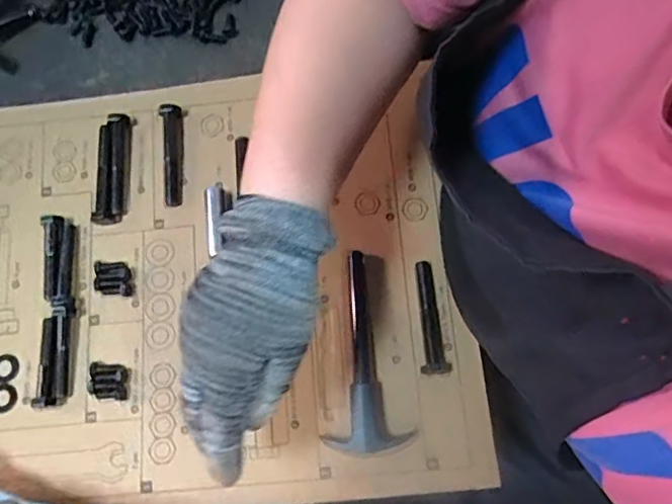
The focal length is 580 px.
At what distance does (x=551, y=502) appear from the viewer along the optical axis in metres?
0.482

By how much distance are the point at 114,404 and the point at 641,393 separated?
0.319 metres

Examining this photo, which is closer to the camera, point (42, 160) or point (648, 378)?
point (648, 378)

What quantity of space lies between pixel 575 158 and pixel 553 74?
0.119 ft

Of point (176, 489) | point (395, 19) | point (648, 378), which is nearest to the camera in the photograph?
point (648, 378)

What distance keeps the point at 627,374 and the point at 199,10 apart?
16.87 inches

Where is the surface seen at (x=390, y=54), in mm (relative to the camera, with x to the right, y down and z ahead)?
(30, -110, 324)

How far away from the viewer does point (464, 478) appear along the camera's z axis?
1.195 feet

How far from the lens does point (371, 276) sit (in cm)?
40.5

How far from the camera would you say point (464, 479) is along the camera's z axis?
36.4 centimetres

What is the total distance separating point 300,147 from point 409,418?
0.191 meters

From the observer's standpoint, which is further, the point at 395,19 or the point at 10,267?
the point at 10,267

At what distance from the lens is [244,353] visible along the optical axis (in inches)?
10.80

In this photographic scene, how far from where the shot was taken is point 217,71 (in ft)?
1.593

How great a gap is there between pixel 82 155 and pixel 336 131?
0.231m

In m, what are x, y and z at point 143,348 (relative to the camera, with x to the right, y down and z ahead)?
(-0.133, 0.067, 0.403)

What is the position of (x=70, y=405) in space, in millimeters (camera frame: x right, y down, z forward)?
(-180, 104, 394)

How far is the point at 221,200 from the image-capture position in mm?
419

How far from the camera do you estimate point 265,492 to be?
371 mm

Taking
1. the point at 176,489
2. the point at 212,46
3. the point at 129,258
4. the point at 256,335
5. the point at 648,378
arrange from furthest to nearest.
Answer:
the point at 212,46
the point at 129,258
the point at 176,489
the point at 256,335
the point at 648,378

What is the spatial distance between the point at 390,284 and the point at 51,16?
37.4 centimetres

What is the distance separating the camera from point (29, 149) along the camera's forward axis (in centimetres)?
44.4

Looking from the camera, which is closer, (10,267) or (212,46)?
(10,267)
